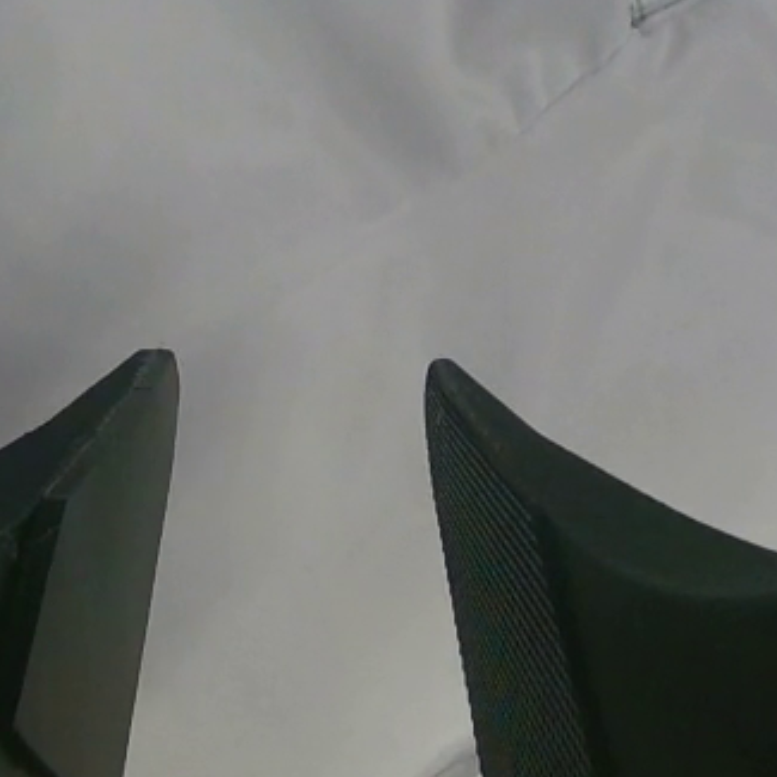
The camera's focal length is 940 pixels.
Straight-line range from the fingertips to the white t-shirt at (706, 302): 17.0 cm.
